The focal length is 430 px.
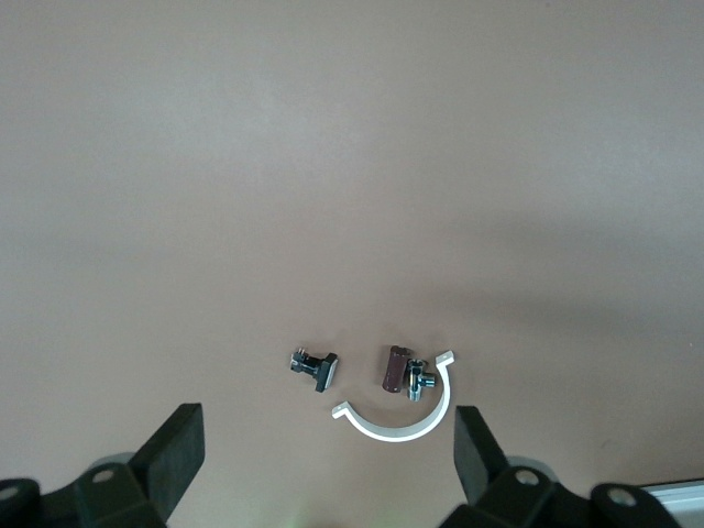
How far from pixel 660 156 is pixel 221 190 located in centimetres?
57.6

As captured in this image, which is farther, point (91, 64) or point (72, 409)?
point (72, 409)

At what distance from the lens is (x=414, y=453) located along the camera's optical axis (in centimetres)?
65.7

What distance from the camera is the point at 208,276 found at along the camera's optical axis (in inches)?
24.54

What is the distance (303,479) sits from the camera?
26.98 inches

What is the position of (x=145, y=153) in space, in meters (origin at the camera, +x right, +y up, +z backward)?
(-0.293, 0.161, -0.591)

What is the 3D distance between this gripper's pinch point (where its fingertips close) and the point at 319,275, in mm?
449

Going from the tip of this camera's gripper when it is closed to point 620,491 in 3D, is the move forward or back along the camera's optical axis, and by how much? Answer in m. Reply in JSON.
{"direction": "back", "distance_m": 0.066}

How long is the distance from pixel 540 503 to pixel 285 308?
0.547 m

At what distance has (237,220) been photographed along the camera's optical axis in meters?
0.601

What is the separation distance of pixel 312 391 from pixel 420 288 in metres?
0.228

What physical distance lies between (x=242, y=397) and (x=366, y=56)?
0.522 metres

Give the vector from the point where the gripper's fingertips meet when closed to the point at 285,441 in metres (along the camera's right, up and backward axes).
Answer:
(-0.101, -0.211, -0.508)

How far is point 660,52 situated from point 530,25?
0.157m

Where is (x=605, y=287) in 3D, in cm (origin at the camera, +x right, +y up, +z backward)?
(34.0, -2.6, -57.5)

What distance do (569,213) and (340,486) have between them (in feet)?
1.759

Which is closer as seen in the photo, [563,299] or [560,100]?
[560,100]

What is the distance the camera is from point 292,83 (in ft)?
1.814

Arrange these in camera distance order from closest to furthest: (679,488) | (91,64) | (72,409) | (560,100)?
1. (560,100)
2. (91,64)
3. (679,488)
4. (72,409)

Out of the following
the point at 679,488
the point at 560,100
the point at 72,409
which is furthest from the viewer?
the point at 72,409

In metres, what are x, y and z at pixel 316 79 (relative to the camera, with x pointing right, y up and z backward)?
(-0.051, 0.244, -0.549)

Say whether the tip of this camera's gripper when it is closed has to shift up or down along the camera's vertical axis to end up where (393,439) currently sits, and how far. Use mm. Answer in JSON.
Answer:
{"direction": "down", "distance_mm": 190}

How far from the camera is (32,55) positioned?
0.575 m

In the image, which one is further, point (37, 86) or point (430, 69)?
point (37, 86)

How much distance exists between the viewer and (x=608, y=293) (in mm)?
577

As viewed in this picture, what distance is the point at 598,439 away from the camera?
2.048ft

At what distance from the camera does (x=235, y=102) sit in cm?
56.5
